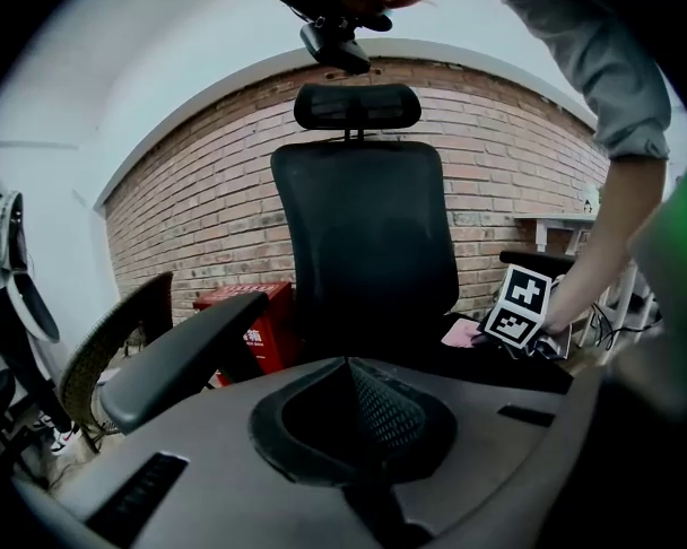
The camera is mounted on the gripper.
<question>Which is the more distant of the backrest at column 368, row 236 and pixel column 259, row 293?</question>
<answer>the backrest at column 368, row 236</answer>
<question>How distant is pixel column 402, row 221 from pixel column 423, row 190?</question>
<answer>~0.132 m</answer>
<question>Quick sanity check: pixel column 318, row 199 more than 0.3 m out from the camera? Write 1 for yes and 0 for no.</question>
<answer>1</answer>
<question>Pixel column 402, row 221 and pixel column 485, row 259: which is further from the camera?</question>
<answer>pixel column 485, row 259</answer>
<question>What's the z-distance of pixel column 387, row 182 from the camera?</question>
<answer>~0.450 m</answer>
